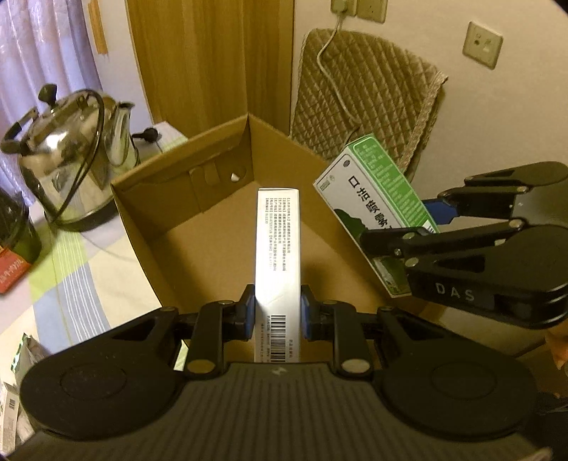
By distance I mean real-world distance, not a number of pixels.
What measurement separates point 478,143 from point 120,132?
2.464ft

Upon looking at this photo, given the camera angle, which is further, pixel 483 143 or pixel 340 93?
pixel 340 93

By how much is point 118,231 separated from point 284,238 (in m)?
0.361

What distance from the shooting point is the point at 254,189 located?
0.438 metres

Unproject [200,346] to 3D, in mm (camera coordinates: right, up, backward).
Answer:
(-23, -36, -69)

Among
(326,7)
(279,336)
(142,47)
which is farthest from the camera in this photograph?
(326,7)

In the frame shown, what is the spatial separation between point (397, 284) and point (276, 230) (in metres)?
0.099

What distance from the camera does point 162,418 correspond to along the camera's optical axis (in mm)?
40

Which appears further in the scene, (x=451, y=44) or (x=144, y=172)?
(x=451, y=44)

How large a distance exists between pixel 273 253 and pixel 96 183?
36.0 centimetres

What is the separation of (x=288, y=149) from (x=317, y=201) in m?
0.076

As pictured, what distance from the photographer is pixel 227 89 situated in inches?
26.90

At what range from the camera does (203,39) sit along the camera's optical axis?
0.523m

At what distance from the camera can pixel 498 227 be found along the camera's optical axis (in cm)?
9.2

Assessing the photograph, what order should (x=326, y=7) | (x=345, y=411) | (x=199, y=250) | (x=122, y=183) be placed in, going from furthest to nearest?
(x=326, y=7) > (x=199, y=250) > (x=122, y=183) > (x=345, y=411)

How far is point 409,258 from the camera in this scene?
13.0cm

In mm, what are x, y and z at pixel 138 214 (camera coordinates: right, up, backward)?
(-189, 15, -324)

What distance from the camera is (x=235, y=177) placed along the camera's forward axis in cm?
41.1

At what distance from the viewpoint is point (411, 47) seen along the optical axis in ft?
1.563

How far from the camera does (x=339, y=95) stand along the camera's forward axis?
2.145 feet

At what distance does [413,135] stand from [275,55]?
1.620 feet

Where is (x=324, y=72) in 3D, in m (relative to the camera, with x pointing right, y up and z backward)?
(0.121, 0.402, -0.606)
